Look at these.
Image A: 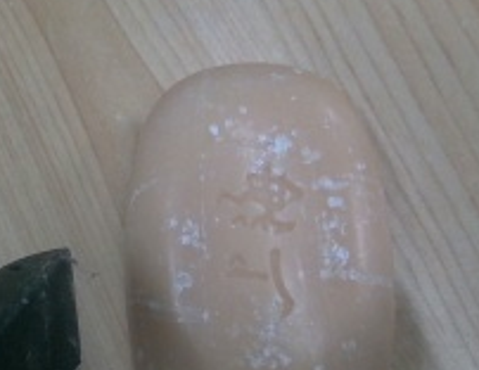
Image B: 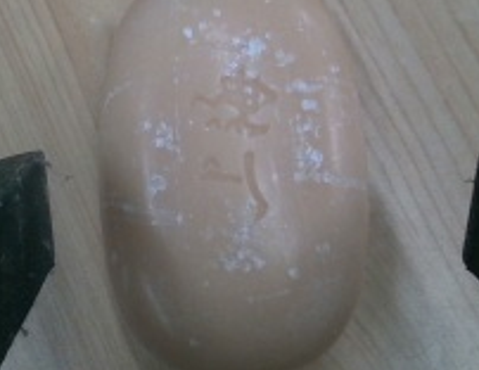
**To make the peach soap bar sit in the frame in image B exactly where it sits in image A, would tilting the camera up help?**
Yes.

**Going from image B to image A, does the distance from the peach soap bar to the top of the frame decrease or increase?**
Increase.

